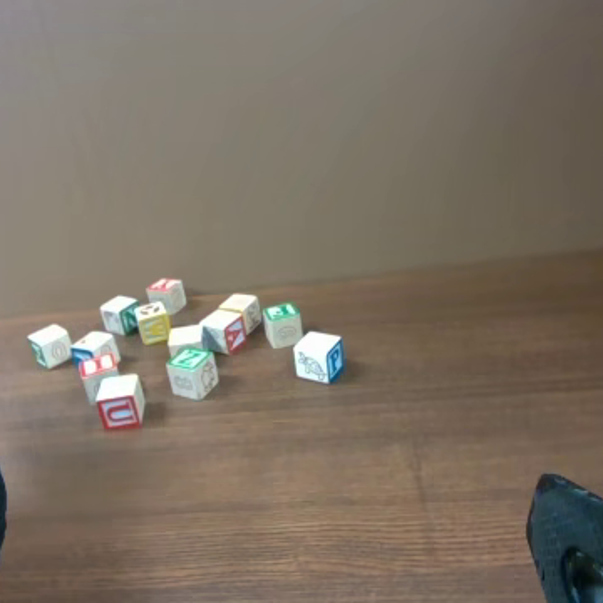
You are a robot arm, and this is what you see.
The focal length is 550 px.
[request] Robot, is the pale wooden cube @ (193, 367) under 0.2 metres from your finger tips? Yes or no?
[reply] No.
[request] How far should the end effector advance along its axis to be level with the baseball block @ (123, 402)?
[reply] Around 0.279 metres to go.
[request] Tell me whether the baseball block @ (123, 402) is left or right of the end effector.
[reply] Left, that's it.
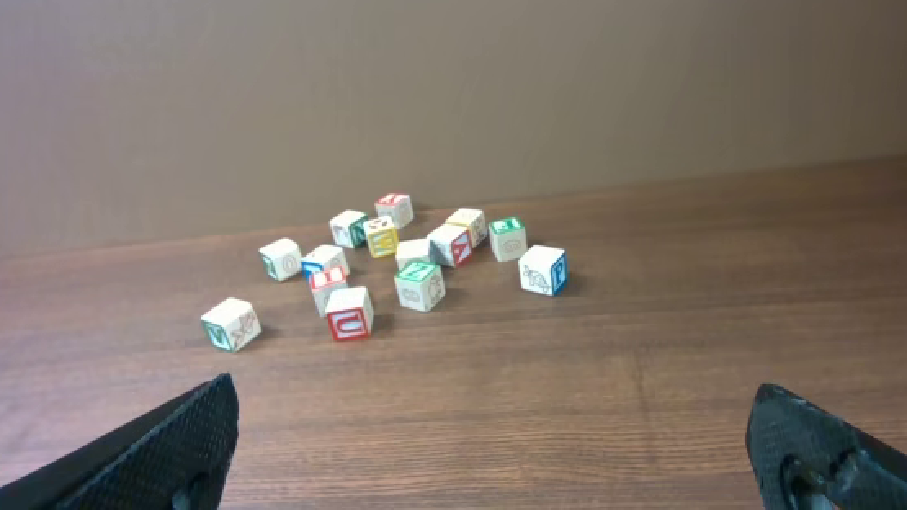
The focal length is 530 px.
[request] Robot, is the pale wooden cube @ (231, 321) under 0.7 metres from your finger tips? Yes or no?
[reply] Yes.
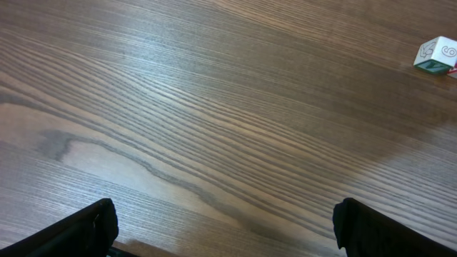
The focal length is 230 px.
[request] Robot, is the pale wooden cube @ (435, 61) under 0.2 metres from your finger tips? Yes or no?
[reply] No.
